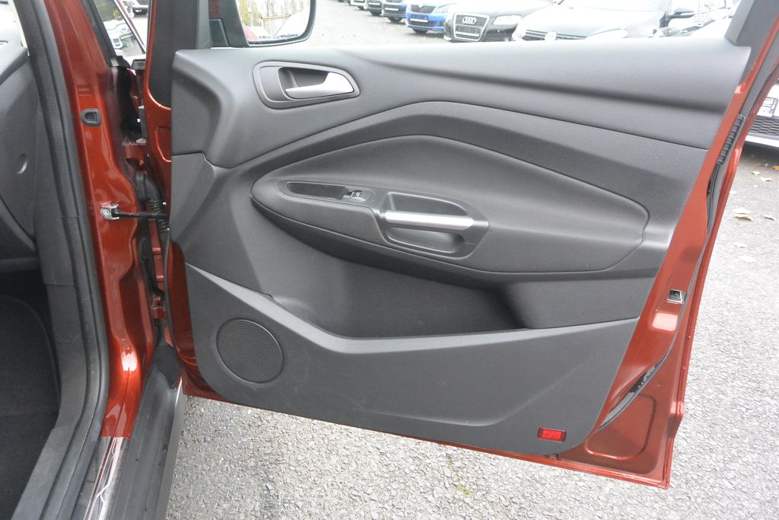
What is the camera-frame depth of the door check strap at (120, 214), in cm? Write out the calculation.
Opposite edges: (99, 213), (165, 213)
True size parallel to the image plane ≈ 13.0 cm
Size in pixels = 165 − 99 = 66 px
Focal length ≈ 580 px
Depth = focal length × true size ÷ size in pixels = 580 × 13.0 ÷ 66 = 114.2 cm
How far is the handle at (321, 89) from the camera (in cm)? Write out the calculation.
Opposite edges: (284, 90), (350, 81)
True size parallel to the image plane ≈ 10.1 cm
Size in pixels = √((350 − 284)² + (90 − 81)²) = 67 px
Depth = focal length × true size ÷ size in pixels = 580 × 10.1 ÷ 67 = 87.4 cm
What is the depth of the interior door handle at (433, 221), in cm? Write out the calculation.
Opposite edges: (380, 217), (475, 224)
True size parallel to the image plane ≈ 14.0 cm
Size in pixels = √((475 − 380)² + (224 − 217)²) = 95 px
Depth = focal length × true size ÷ size in pixels = 580 × 14.0 ÷ 95 = 85.5 cm
